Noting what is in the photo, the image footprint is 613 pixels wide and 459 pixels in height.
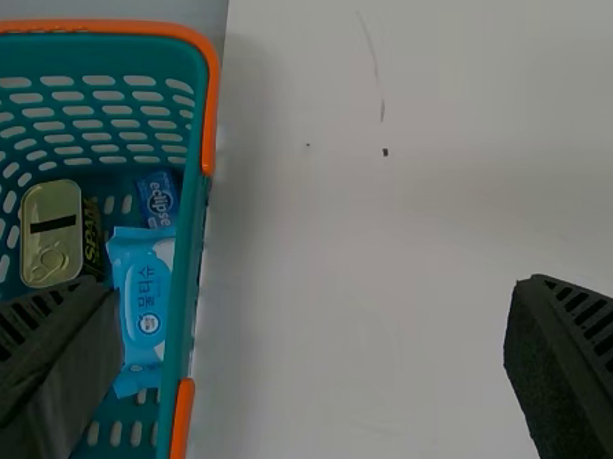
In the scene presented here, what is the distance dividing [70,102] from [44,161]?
9.6 centimetres

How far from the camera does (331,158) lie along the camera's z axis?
0.397 metres

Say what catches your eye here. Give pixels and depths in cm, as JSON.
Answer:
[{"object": "small dark blue packet", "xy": [160, 197], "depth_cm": 52.6}, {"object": "light blue packet", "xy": [143, 294], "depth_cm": 45.9}]

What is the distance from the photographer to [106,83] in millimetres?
444

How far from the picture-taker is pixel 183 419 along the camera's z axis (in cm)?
28.1

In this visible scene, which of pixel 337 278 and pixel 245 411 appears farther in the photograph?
pixel 337 278

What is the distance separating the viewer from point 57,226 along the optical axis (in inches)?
19.54

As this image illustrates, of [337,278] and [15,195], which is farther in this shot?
[15,195]

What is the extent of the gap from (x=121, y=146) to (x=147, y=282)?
142mm

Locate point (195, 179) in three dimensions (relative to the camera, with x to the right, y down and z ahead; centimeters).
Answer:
(-6.5, -3.0, 32.8)

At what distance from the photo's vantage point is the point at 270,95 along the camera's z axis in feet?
1.379

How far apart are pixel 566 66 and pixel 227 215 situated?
11.31 inches

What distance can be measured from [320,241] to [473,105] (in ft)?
0.521

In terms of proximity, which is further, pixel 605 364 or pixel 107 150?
pixel 107 150

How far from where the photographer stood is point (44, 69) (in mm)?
433

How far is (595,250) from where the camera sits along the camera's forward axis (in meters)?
0.356

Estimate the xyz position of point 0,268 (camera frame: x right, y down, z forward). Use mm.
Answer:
(-273, 35, 500)

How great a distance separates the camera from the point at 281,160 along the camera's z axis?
0.400m
